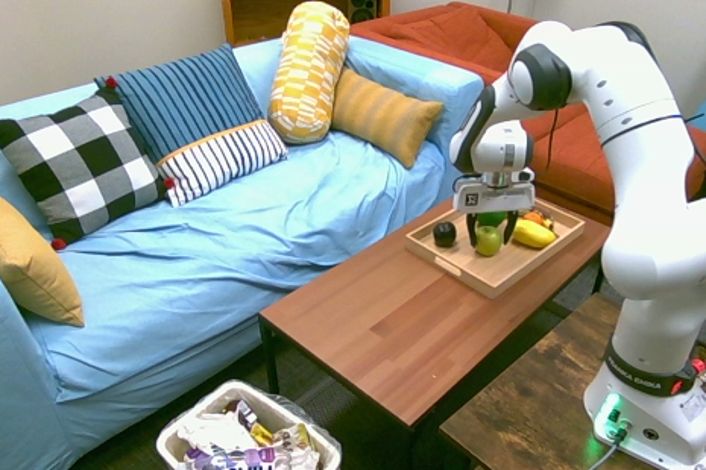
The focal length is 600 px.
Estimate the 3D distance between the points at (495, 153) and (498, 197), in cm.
19.4
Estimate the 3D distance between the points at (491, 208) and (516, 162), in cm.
18.8
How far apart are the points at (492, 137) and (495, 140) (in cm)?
1.0
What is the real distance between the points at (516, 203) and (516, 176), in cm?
8.0
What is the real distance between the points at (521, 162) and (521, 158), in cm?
1.1
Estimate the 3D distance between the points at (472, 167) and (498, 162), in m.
0.056
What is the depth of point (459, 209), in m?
1.452
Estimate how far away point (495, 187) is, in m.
1.431
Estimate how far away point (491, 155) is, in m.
1.284
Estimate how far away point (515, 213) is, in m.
1.489
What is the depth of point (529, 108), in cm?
111.2
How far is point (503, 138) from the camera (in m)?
1.288
